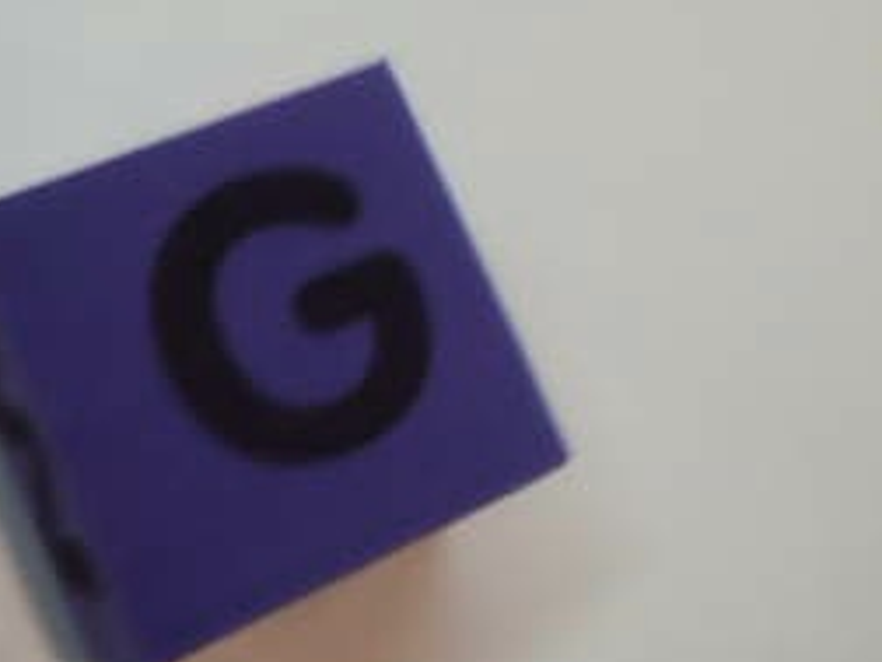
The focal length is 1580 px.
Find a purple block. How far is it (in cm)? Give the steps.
Location: (239, 345)
Opposite edges: (147, 149), (338, 574)
Size in pixels = √((338 - 147)² + (574 - 149)²) = 466 px
Real size ≈ 4.9 cm
Depth = focal length × real size / size in pixels = 1580 × 4.9 / 466 = 16.6 cm
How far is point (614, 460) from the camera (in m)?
0.231
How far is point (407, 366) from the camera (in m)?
0.172
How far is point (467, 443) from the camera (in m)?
0.172
